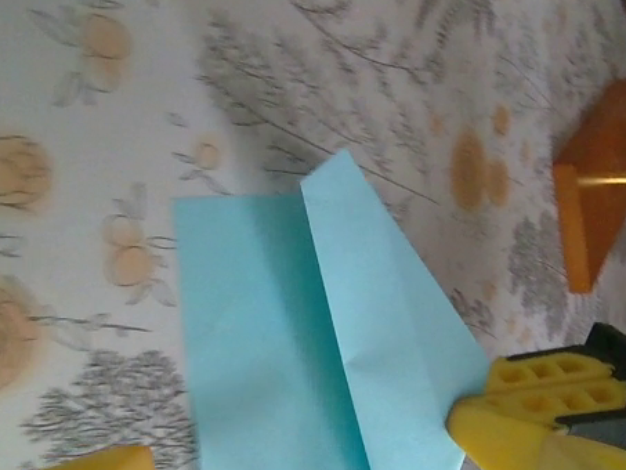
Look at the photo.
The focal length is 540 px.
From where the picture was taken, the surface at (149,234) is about 16 cm away.
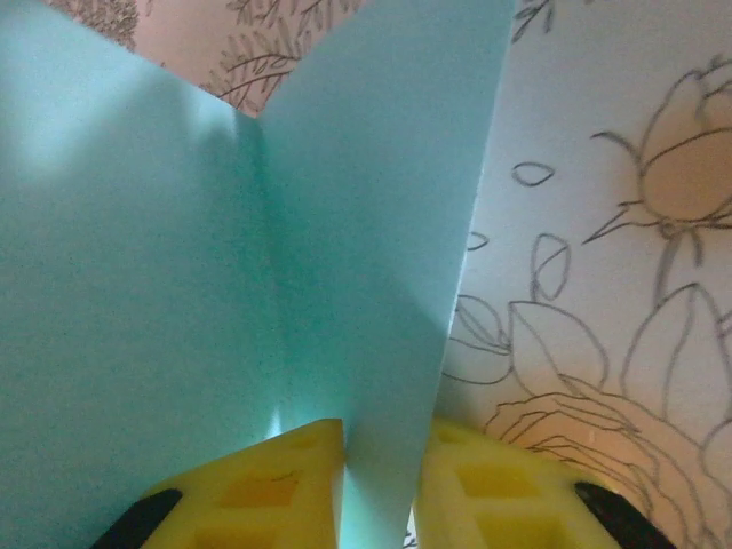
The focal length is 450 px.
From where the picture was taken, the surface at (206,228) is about 8 cm away.
